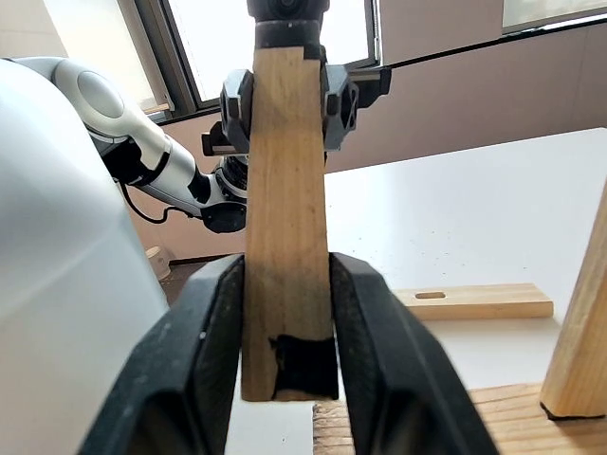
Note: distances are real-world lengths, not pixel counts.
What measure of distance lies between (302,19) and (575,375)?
0.934 ft

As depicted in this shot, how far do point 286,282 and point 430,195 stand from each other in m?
0.55

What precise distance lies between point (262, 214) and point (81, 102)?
11.62 inches

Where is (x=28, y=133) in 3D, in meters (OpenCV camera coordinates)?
(-0.181, -0.074, 0.191)

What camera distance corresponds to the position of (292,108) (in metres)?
0.13

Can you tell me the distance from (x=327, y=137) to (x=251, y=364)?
101 millimetres

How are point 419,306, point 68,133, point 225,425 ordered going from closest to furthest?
point 225,425, point 68,133, point 419,306

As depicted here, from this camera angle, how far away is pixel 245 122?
129 millimetres

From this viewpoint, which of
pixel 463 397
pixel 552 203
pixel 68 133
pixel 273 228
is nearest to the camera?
pixel 463 397

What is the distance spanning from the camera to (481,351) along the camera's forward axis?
27.5 cm

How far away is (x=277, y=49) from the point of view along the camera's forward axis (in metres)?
0.14

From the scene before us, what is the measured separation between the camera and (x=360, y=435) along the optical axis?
6.6cm

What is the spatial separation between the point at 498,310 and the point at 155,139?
0.43 meters

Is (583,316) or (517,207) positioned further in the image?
(517,207)

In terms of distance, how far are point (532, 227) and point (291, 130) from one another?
0.45 m

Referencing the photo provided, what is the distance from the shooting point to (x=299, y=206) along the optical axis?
4.27 inches

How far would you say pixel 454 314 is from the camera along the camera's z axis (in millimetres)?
313

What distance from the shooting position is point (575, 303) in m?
0.17

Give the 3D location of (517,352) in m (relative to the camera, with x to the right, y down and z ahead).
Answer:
(0.202, 0.100, 0.266)

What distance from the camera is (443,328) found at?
0.31 meters

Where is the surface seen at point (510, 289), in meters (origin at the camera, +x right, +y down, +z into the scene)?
(0.234, 0.051, 0.318)

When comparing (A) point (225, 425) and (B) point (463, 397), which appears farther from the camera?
(A) point (225, 425)
